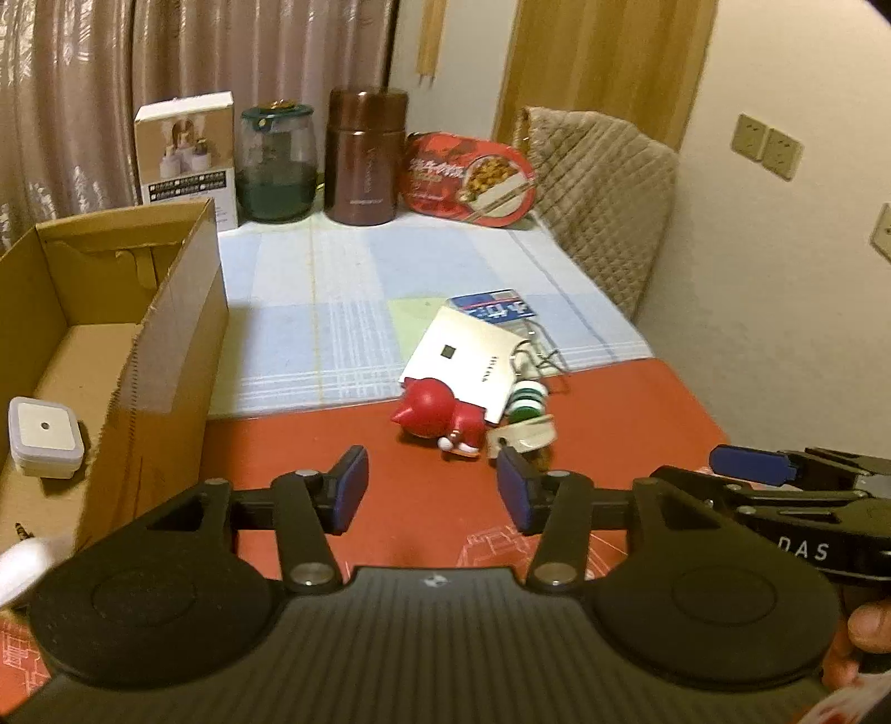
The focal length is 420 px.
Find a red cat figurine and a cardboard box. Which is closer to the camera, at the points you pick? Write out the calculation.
Red cat figurine: pixel (428, 411), depth: about 29.4 cm
Cardboard box: pixel (184, 137), depth: about 39.6 cm
Depths: 29.4 < 39.6
Answer: red cat figurine
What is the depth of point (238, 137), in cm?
45.6
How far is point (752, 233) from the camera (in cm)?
66.9
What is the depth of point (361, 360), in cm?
37.2
